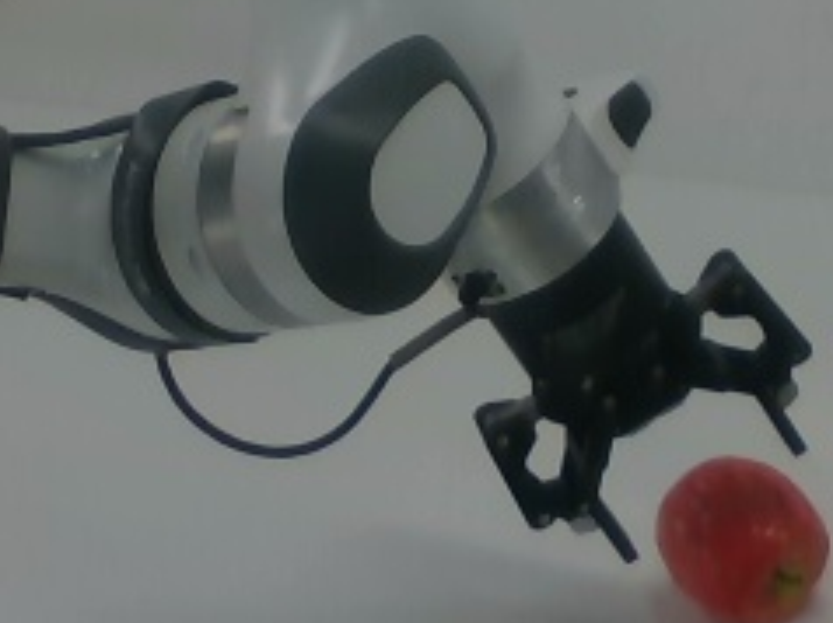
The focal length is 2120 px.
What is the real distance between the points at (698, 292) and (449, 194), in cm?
19.0
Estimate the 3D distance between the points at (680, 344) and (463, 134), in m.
0.190
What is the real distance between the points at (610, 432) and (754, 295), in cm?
8.8
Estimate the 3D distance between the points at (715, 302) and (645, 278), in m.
0.049
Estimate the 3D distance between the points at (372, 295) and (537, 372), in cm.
15.8
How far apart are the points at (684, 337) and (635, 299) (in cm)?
4.8
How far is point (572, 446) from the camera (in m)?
0.972
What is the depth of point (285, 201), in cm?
77.1
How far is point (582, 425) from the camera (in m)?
0.955
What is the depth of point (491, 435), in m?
0.951
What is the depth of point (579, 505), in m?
0.971
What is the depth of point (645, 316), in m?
0.913
